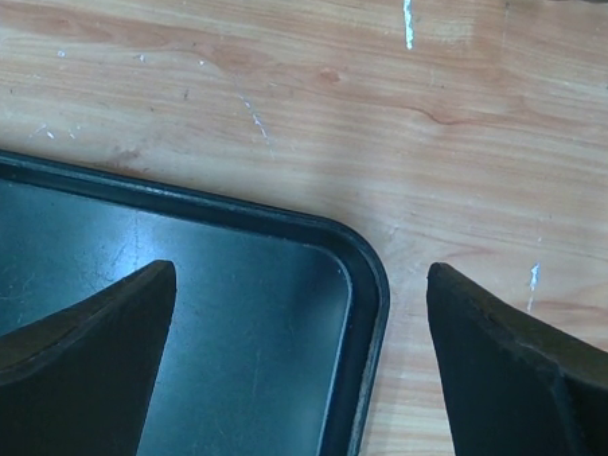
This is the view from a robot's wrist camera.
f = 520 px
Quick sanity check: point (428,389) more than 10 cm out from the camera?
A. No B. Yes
B. Yes
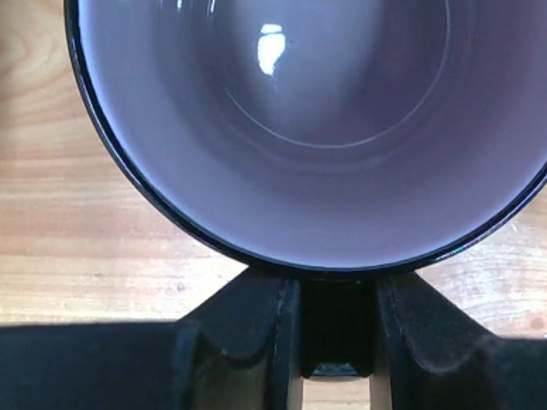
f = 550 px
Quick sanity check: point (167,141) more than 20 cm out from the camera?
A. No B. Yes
A. No
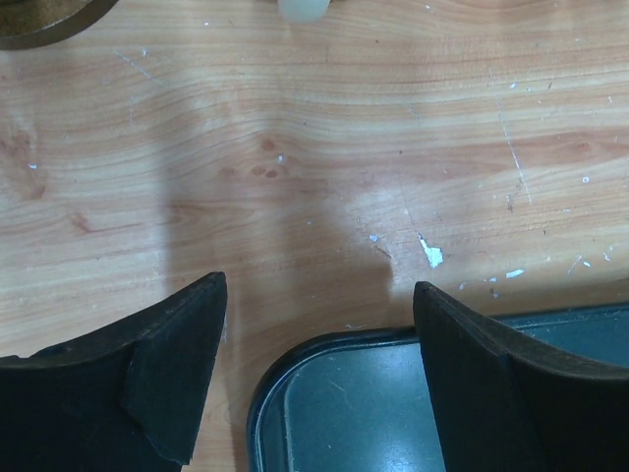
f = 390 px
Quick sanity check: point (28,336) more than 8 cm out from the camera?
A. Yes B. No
A. Yes
